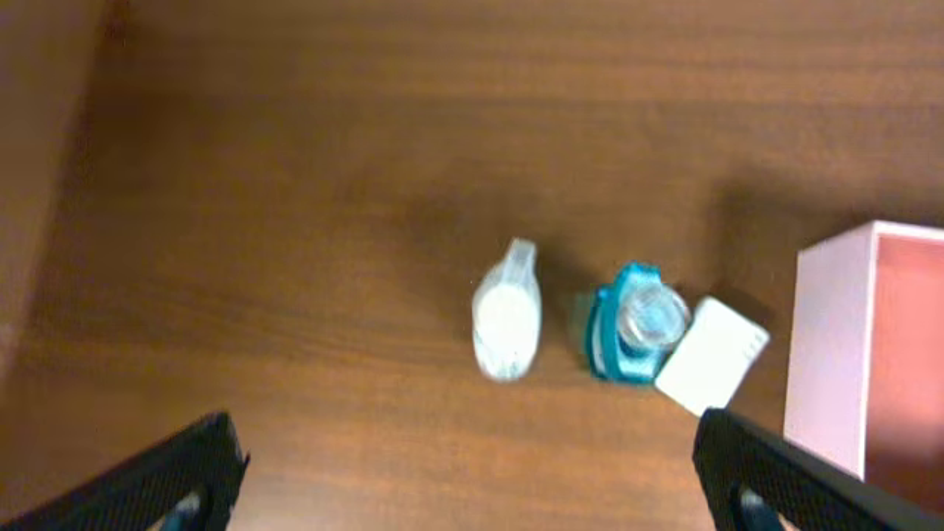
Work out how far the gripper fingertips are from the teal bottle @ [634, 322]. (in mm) About 183 millimeters
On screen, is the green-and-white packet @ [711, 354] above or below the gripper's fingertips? Above
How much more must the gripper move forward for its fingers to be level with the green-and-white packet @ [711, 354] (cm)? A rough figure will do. About 24 centimeters
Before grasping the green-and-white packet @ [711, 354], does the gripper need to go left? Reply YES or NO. NO
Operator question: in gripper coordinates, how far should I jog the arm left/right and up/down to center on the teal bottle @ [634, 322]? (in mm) Right: 87 millimeters; down: 67 millimeters
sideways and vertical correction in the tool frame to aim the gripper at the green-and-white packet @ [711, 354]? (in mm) Right: 191 millimeters; down: 159 millimeters
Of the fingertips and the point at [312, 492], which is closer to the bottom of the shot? The point at [312, 492]
